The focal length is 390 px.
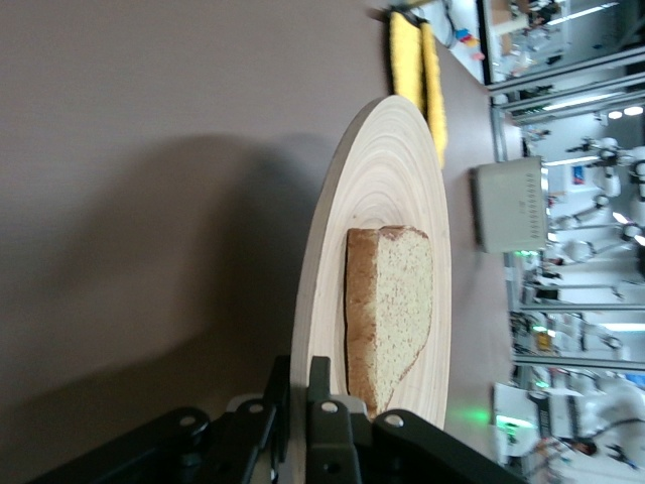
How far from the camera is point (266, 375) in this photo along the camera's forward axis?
259 millimetres

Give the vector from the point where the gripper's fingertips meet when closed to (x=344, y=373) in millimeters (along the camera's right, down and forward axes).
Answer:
(21, 11, 61)

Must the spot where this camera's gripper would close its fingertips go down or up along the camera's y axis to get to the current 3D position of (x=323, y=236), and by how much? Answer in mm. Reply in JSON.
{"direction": "up", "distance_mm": 66}

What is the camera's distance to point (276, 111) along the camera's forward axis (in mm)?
290

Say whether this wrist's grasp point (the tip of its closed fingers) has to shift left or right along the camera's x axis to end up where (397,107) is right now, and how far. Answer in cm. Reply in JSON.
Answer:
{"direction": "right", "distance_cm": 5.6}

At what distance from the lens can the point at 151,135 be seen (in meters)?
0.195

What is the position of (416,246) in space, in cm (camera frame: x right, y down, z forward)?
(6.9, 0.0, 29.4)

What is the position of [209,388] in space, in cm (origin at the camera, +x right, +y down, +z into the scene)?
(-6.5, 7.9, 21.6)

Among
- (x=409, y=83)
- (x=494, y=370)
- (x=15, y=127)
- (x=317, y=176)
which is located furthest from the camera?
(x=494, y=370)

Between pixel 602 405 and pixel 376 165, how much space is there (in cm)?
117.5

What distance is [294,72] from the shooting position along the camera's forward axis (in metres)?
0.315

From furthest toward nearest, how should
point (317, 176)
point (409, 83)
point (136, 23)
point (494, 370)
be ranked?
point (494, 370)
point (409, 83)
point (317, 176)
point (136, 23)

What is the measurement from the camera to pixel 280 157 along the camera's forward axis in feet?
0.952

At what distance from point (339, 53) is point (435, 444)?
0.379 m

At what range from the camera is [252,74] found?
0.879ft

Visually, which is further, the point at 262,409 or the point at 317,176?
the point at 317,176

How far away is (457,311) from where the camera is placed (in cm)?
78.9

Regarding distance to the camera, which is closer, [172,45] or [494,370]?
[172,45]

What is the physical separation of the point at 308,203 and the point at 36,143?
0.647ft

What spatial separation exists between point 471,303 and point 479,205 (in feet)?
0.949

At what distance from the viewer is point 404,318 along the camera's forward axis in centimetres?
27.1

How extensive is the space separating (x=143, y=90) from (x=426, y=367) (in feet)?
0.981

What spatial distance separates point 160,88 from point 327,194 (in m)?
0.111

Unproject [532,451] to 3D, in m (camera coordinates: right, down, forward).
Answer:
(0.565, 0.559, 1.057)

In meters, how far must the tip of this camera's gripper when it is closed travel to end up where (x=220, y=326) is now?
0.081

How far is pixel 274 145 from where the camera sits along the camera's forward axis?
28.5 centimetres
